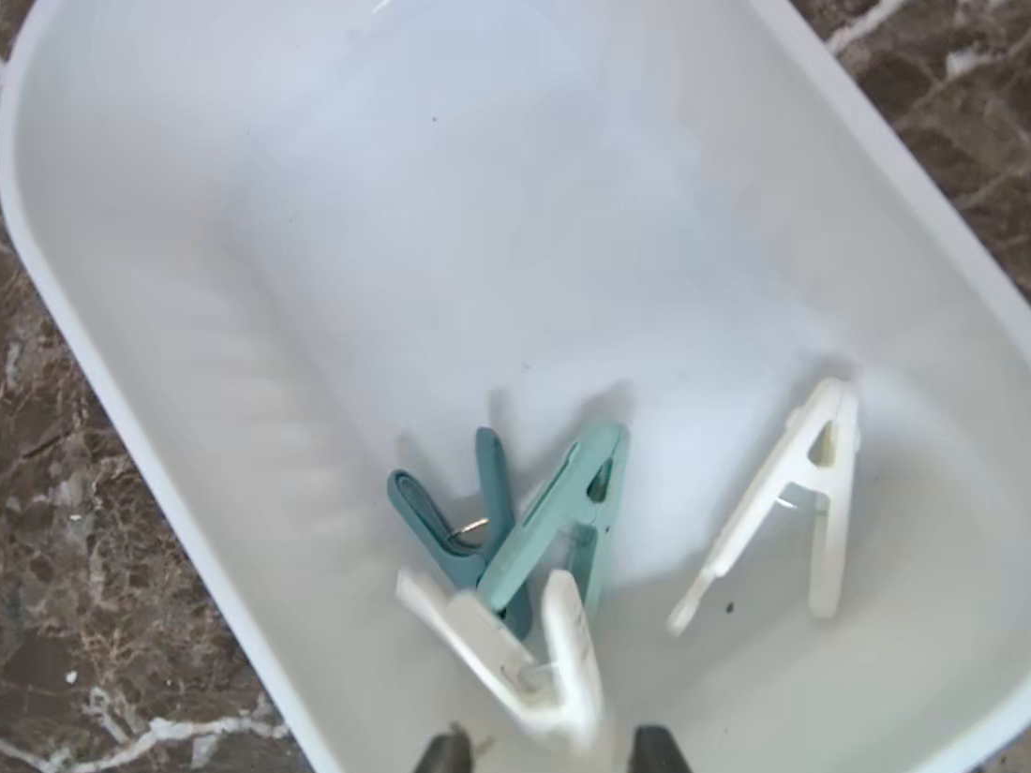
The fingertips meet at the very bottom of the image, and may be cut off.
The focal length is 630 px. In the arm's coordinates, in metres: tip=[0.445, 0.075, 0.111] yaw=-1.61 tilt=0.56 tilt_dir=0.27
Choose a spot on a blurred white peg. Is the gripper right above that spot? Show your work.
Blurred white peg: at (521, 664)
Where the gripper would land: (607, 614)
Gap right in the picture ≈ -0.022 m
Gap up in the picture ≈ -0.010 m
Picture right, in the arm's axes = (cos(yaw), sin(yaw)) = (cos(-1.61), sin(-1.61)) = (-0.039, -0.999)
Picture up, in the arm's axes = (-sin(yaw), cos(yaw)) = (0.999, -0.039)
Move = gap right · picture right + gap up · picture up = -0.022 · (-0.039, -0.999) + (-0.010) · (0.999, -0.039) = (-0.009, 0.022) m
Target = tip + move = (0.445, 0.075) + (-0.009, 0.022) = (0.436, 0.097) m
Length of the move = √((-0.009)² + 0.022²) = 0.024 m
Lined up (within 0.02 m)? 0.024 ≥ 0.02, so no
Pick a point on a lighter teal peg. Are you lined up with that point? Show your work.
Lighter teal peg: at (562, 520)
Where the gripper would land: (607, 614)
Gap right in the picture ≈ -0.012 m
Gap up in the picture ≈ 0.027 m
Picture right, in the arm's axes = (cos(yaw), sin(yaw)) = (cos(-1.61), sin(-1.61)) = (-0.039, -0.999)
Picture up, in the arm's axes = (-sin(yaw), cos(yaw)) = (0.999, -0.039)
Move = gap right · picture right + gap up · picture up = -0.012 · (-0.039, -0.999) + 0.027 · (0.999, -0.039) = (0.027, 0.011) m
Target = tip + move = (0.445, 0.075) + (0.027, 0.011) = (0.472, 0.086) m
Length of the move = √(0.027² + 0.011²) = 0.029 m
Lined up (within 0.02 m)? 0.029 ≥ 0.02, so no
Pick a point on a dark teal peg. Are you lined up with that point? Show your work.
Dark teal peg: at (440, 520)
Where the gripper would land: (607, 614)
Gap right in the picture ≈ -0.049 m
Gap up in the picture ≈ 0.025 m
Picture right, in the arm's axes = (cos(yaw), sin(yaw)) = (cos(-1.61), sin(-1.61)) = (-0.039, -0.999)
Picture up, in the arm's axes = (-sin(yaw), cos(yaw)) = (0.999, -0.039)
Move = gap right · picture right + gap up · picture up = -0.049 · (-0.039, -0.999) + 0.025 · (0.999, -0.039) = (0.027, 0.048) m
Target = tip + move = (0.445, 0.075) + (0.027, 0.048) = (0.472, 0.123) m
Length of the move = √(0.027² + 0.048²) = 0.055 m
Lined up (within 0.02 m)? 0.055 ≥ 0.02, so no
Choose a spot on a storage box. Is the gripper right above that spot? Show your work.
Storage box: at (58, 261)
Where the gripper would land: (607, 614)
Gap right in the picture ≈ -0.125 m
Gap up in the picture ≈ 0.086 m
Picture right, in the arm's axes = (cos(yaw), sin(yaw)) = (cos(-1.61), sin(-1.61)) = (-0.039, -0.999)
Picture up, in the arm's axes = (-sin(yaw), cos(yaw)) = (0.999, -0.039)
Move = gap right · picture right + gap up · picture up = -0.125 · (-0.039, -0.999) + 0.086 · (0.999, -0.039) = (0.091, 0.122) m
Target = tip + move = (0.445, 0.075) + (0.091, 0.122) = (0.536, 0.197) m
Length of the move = √(0.091² + 0.122²) = 0.152 m
Lined up (within 0.02 m)? 0.152 ≥ 0.02, so no
